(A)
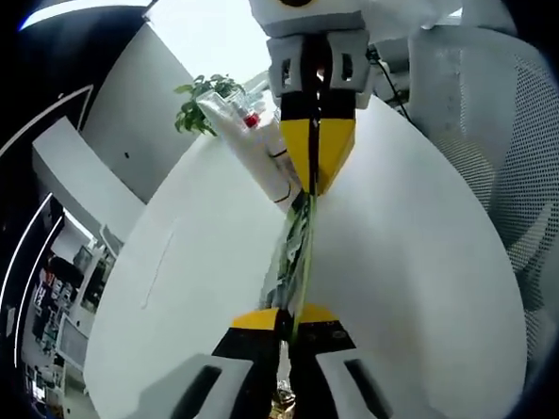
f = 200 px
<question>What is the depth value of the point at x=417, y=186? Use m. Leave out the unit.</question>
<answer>0.187</answer>
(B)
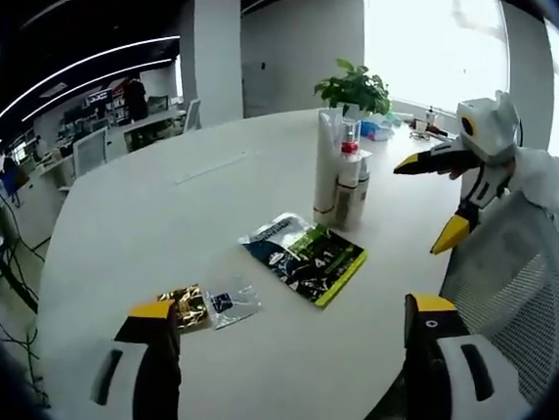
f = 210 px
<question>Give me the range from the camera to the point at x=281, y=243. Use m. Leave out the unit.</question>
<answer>0.308</answer>
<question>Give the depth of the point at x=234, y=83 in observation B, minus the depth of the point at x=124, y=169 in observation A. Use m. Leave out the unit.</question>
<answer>0.393</answer>
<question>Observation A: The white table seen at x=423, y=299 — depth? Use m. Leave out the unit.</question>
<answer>0.120</answer>
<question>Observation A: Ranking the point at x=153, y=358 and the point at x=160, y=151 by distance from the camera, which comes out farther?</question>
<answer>point at x=160, y=151</answer>
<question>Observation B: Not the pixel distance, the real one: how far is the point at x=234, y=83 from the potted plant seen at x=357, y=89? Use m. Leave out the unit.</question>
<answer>2.522</answer>
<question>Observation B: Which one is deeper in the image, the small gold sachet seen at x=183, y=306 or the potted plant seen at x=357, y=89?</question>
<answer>potted plant</answer>
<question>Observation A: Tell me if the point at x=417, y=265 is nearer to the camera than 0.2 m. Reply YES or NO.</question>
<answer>YES</answer>
